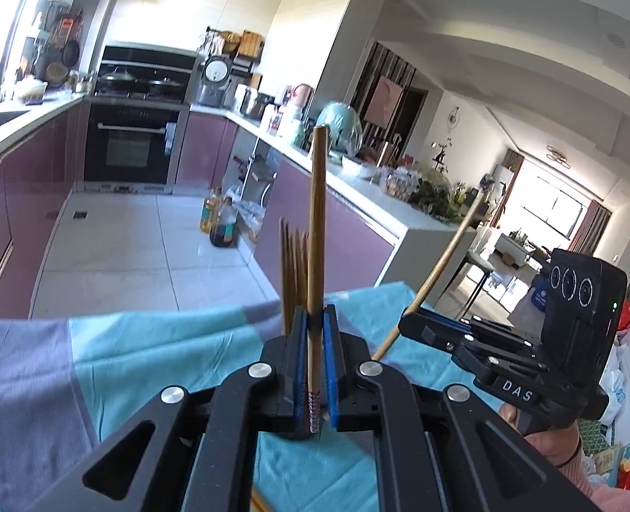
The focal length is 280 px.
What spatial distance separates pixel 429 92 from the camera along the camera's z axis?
3.799m

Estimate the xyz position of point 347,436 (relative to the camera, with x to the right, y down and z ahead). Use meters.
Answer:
(0.040, 0.221, 0.296)

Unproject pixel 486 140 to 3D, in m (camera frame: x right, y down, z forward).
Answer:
(3.479, -2.283, 4.635)

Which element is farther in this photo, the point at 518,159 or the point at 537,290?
the point at 518,159

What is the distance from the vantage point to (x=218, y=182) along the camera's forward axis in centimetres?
233.5

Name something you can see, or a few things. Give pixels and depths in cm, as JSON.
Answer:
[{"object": "wooden chopstick", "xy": [317, 239], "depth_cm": 12.2}]

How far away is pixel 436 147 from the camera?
4314mm

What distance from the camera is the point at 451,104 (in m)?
3.959

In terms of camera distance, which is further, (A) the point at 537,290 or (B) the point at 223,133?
(A) the point at 537,290

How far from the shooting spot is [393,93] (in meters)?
3.529

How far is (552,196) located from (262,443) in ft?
20.313

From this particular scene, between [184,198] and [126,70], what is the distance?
1.305m

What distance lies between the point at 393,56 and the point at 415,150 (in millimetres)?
1618

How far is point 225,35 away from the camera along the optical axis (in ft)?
6.449

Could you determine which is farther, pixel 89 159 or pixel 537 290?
pixel 537 290

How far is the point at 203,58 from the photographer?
2.032 metres

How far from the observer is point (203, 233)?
192.3 cm

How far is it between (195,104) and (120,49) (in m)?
0.964
